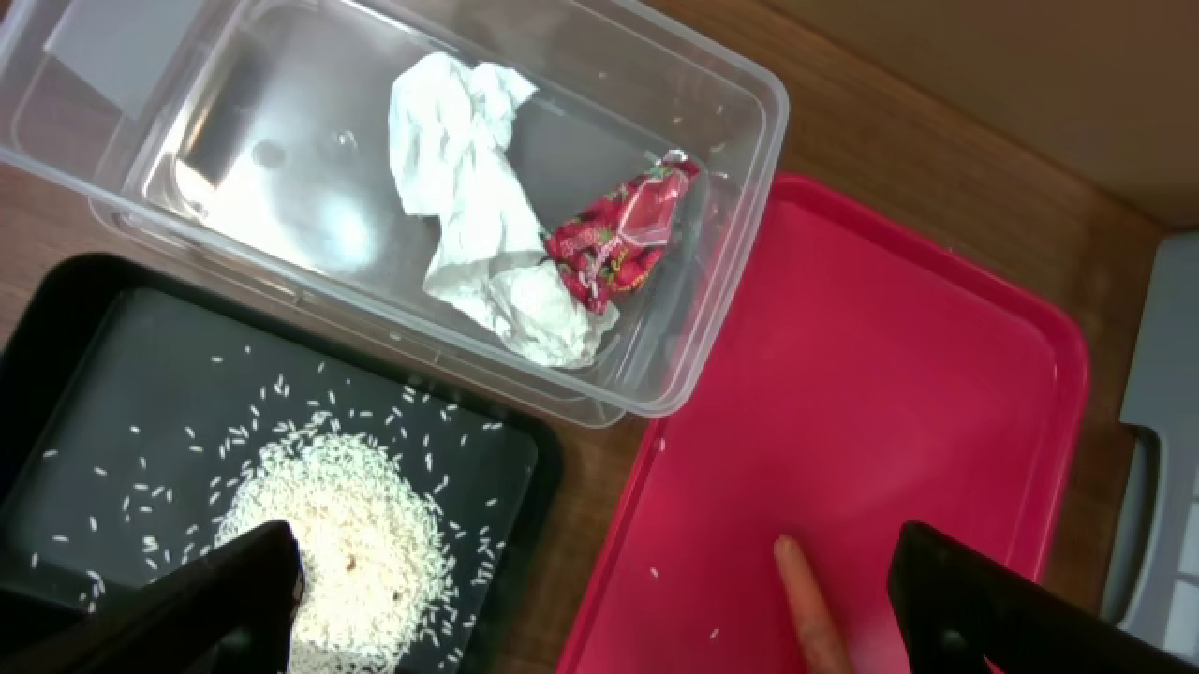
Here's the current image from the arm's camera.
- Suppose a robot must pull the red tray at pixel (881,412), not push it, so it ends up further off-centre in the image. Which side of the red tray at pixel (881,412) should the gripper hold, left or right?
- right
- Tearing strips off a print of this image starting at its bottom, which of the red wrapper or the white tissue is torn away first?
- the red wrapper
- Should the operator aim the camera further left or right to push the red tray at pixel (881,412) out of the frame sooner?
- left
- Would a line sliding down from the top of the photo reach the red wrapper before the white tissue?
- no
